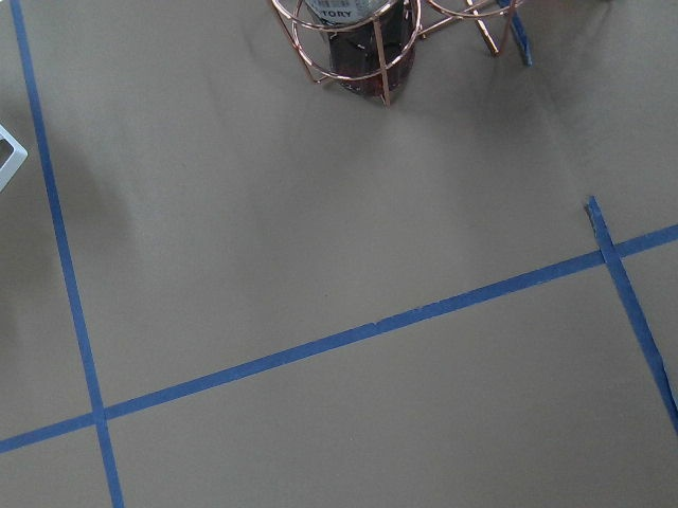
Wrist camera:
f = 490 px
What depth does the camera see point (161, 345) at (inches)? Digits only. 15.4
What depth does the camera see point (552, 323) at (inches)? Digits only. 13.2
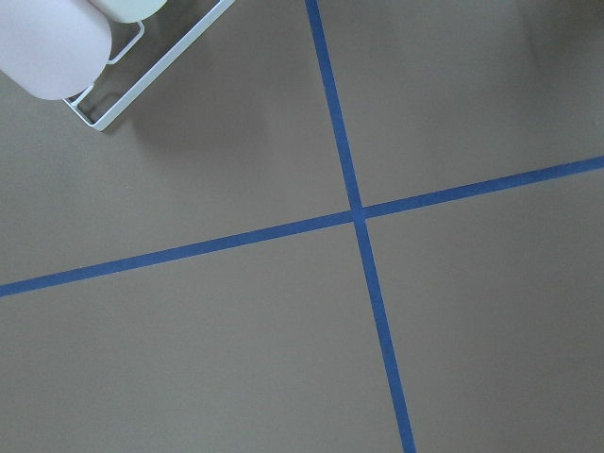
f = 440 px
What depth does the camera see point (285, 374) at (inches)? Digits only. 14.4
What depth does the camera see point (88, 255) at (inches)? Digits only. 15.0
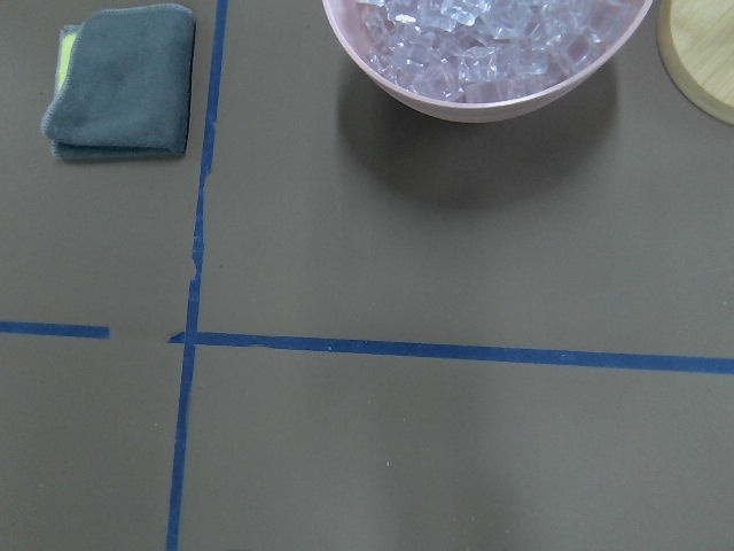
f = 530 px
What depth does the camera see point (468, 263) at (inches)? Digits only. 15.1
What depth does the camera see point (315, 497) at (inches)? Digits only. 15.1
